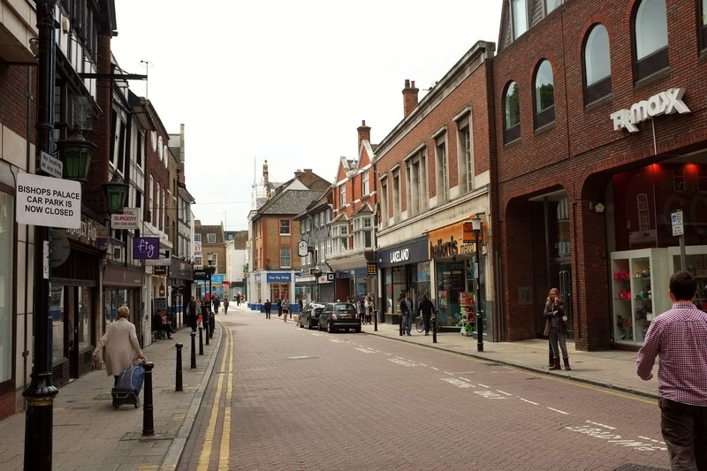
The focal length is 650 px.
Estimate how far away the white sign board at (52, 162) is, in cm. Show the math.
Edge pixels: (38, 159), (63, 172)
Real size ≈ 26.4 cm
Size in pixels = √((63 − 38)² + (172 − 159)²) = 28 px
Depth = focal length × real size ÷ size in pixels = 650 × 26.4 ÷ 28 = 612.9 cm
